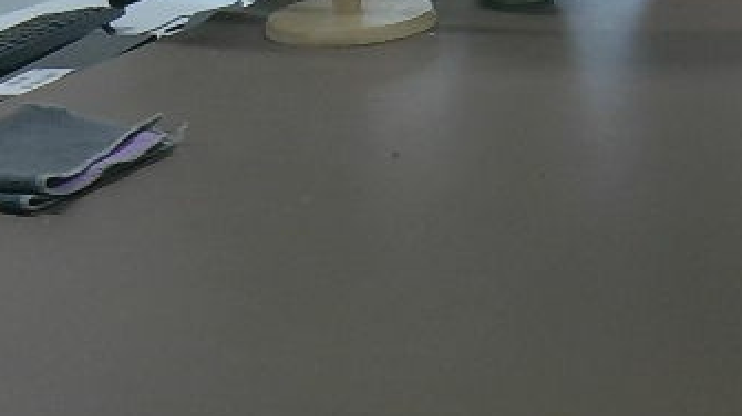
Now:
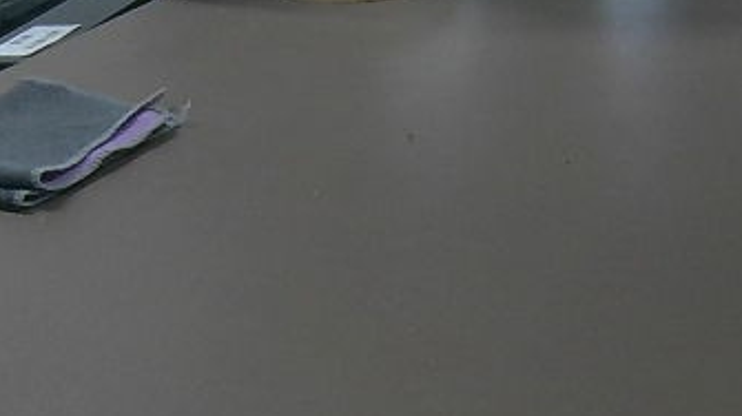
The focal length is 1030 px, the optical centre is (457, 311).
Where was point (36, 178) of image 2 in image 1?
[42, 183]
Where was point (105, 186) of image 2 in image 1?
[105, 194]
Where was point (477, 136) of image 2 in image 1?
[458, 153]
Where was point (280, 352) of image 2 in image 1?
[276, 323]
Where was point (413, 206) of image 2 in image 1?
[398, 209]
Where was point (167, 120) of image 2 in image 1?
[164, 140]
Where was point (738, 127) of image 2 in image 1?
[700, 146]
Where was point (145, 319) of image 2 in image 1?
[147, 298]
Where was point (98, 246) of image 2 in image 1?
[101, 241]
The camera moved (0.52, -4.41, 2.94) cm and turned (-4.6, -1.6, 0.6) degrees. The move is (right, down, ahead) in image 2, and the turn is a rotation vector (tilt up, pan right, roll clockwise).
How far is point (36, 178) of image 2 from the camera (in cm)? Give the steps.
Match in image 1: (42, 183)
Lens distortion: small
Corrected for the turn = (42, 183) rotated by (4.6, 1.6, -0.6) degrees = (68, 104)
Parallax in y = 104 - 178 = -74 px
Pixels from centre = 104 - 311 = -207 px
Depth = (focal length * move down - pixels from centre * move ahead) / parallax = (1030 * (-4.41) - (-207) * 2.94) / (-74) = (-4542.3 - (-608.58)) / (-74) = -3933.72 / (-74) = 53.2 cm
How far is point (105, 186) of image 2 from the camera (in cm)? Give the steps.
Match in image 1: (105, 194)
Lens distortion: small
Corrected for the turn = (105, 194) rotated by (4.6, 1.6, -0.6) degrees = (131, 114)
Parallax in y = 114 - 186 = -72 px
Pixels from centre = 114 - 311 = -197 px
Depth = (focal length * move down - pixels from centre * move ahead) / parallax = (1030 * (-4.41) - (-197) * 2.94) / (-72) = (-4542.3 - (-579.18)) / (-72) = -3963.12 / (-72) = 55.0 cm
